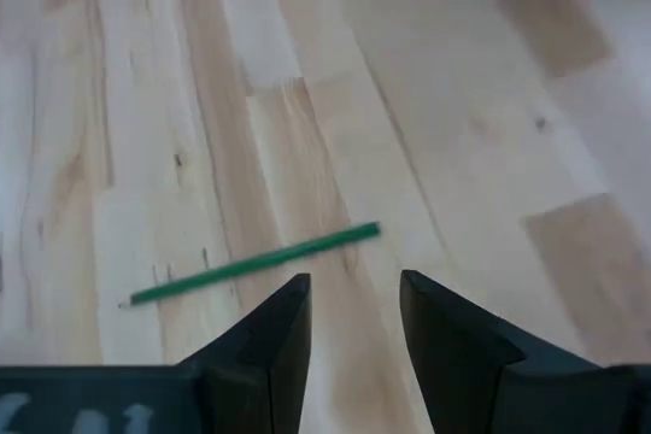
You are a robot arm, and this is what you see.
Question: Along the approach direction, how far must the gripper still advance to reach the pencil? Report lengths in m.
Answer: Roughly 0.121 meters.

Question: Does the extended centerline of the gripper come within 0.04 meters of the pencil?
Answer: No.

